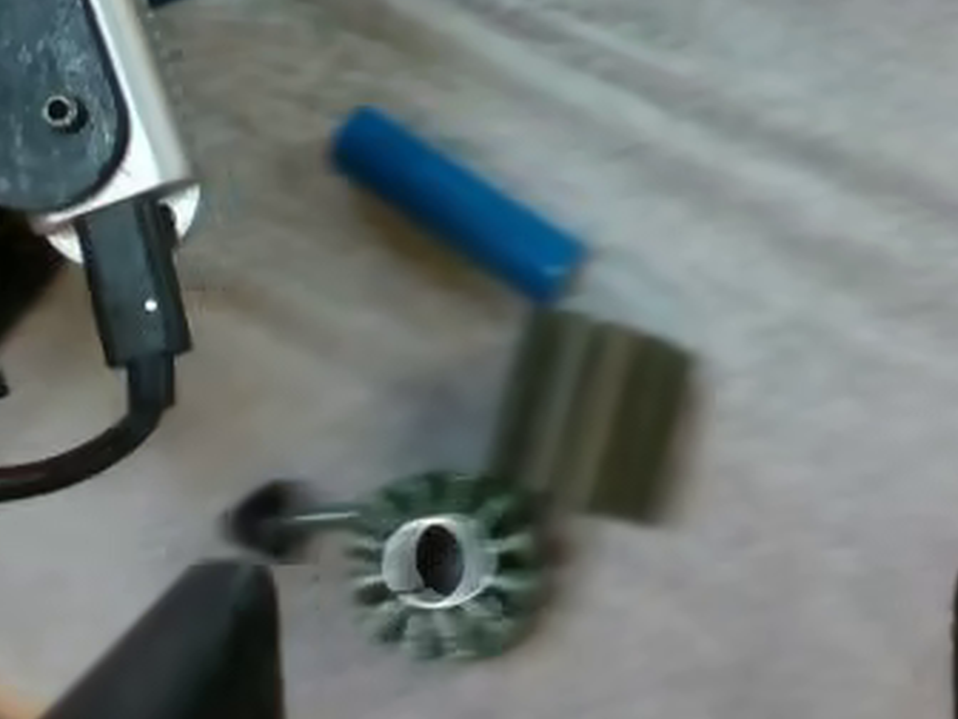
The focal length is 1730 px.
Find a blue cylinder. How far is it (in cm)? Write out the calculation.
Pixel: (460, 209)
Opposite edges: (339, 130), (571, 280)
Apparent span = √((571 - 339)² + (280 - 130)²) = 276 px
Physical span ≈ 6.8 cm
Depth = focal length · physical span / apparent span = 1730 · 6.8 / 276 = 42.6 cm
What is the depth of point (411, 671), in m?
0.399
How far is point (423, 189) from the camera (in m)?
0.415
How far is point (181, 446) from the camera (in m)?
0.419
